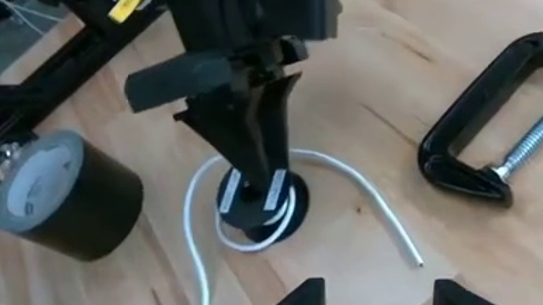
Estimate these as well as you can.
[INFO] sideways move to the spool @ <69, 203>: 24.0 centimetres left
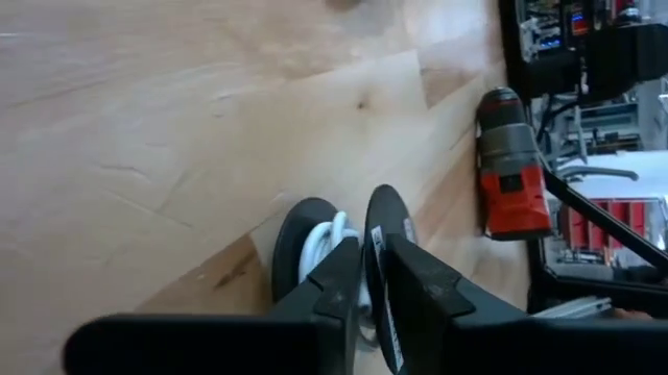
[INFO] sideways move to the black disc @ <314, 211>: 1.9 centimetres left
